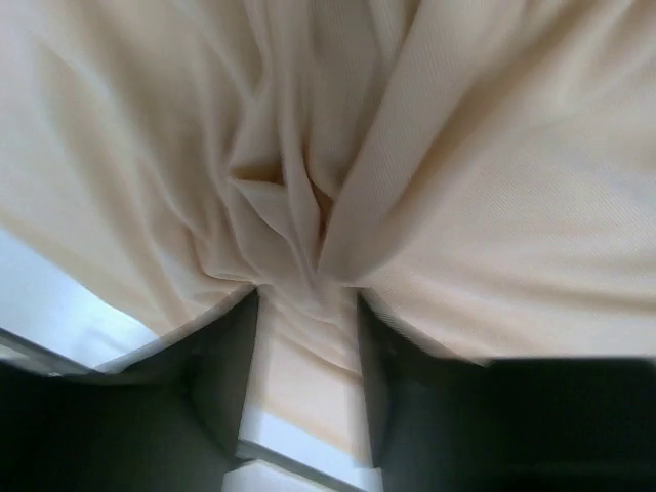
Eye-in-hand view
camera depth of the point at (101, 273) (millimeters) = 222
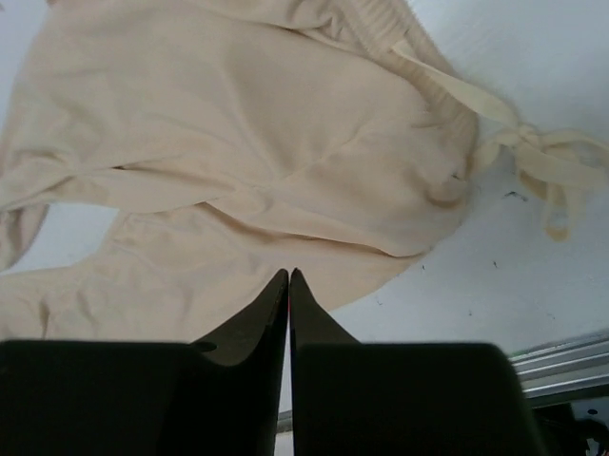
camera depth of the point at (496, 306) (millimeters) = 288
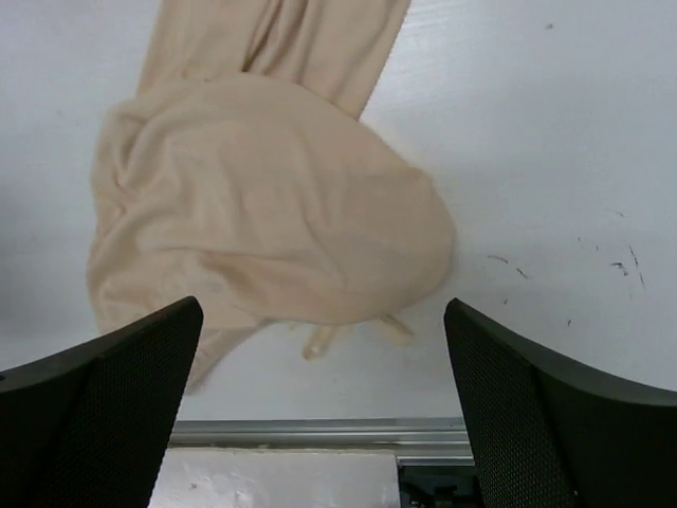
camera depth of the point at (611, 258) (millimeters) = 303
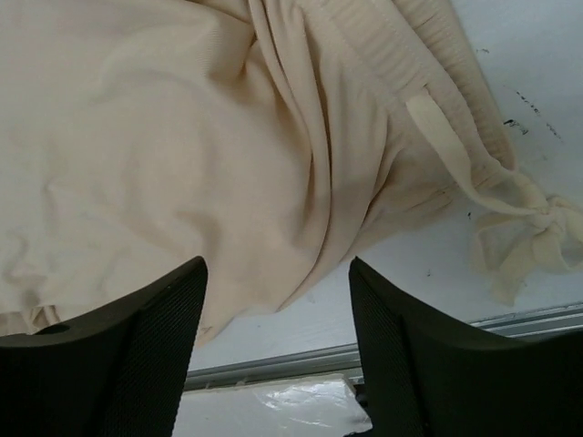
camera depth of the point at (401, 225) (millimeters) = 224
